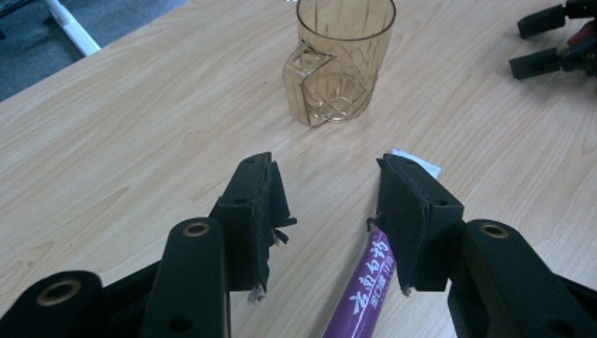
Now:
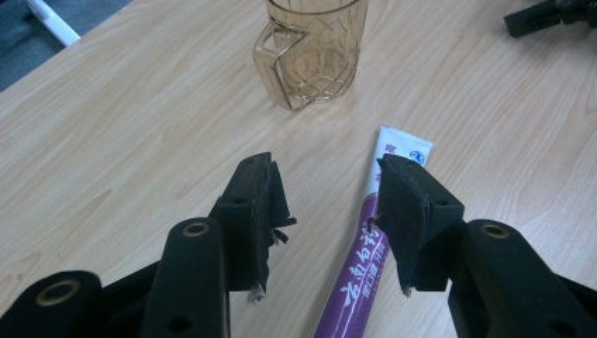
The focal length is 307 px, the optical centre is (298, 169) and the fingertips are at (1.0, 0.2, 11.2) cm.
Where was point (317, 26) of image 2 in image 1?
[339, 51]
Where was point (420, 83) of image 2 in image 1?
[430, 113]
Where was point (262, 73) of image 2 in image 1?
[288, 89]
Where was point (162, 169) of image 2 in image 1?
[180, 171]
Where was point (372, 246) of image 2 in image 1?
[382, 259]
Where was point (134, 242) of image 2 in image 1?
[148, 239]
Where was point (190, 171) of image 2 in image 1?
[208, 175]
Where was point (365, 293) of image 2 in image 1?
[373, 303]
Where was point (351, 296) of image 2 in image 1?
[359, 305]
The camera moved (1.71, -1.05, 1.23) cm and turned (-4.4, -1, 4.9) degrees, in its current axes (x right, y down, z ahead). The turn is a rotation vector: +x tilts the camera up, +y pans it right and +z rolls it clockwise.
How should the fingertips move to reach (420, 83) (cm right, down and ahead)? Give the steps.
Same point in image 1: (430, 113)
Lens distortion: small
Without the rotation = (430, 113) rotated by (4.4, 1, -4.9) degrees = (432, 76)
Shift in x = 432 - 420 = 12 px
Pixels from centre = 432 - 298 = 134 px
Depth = (focal length * move right - pixels from centre * move ahead) / shift = (307 * 1.71 - 134 * 1.23) / 12 = (524.97 - 164.82) / 12 = 360.15 / 12 = 30.0 cm
Right of the camera = (x - centre x) * depth / focal length = (420 - 298) * 30.0 / 307 = 11.9 cm
Down from the camera = (y - centre y) * depth / focal length = (83 - 169) * 30.0 / 307 = -8.4 cm
Offset = (right, down, depth) - fingertips = (11.9, -8.4, 30.0) - (1.0, 0.2, 11.2) = (10.9, -8.6, 18.8) cm
Would the fingertips close on that exact spot? no
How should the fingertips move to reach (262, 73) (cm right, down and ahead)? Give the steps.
Same point in image 1: (288, 89)
Lens distortion: small
Without the rotation = (288, 89) rotated by (4.4, 1, -4.9) degrees = (285, 64)
Shift in x = 285 - 262 = 23 px
Pixels from centre = 285 - 298 = -13 px
Depth = (focal length * move right - pixels from centre * move ahead) / shift = (307 * 1.71 - (-13) * 1.23) / 23 = (524.97 - (-15.99)) / 23 = 540.96 / 23 = 23.5 cm
Right of the camera = (x - centre x) * depth / focal length = (262 - 298) * 23.5 / 307 = -2.8 cm
Down from the camera = (y - centre y) * depth / focal length = (73 - 169) * 23.5 / 307 = -7.3 cm
Offset = (right, down, depth) - fingertips = (-2.8, -7.3, 23.5) - (1.0, 0.2, 11.2) = (-3.8, -7.5, 12.3) cm
Would the fingertips close on that exact spot? no
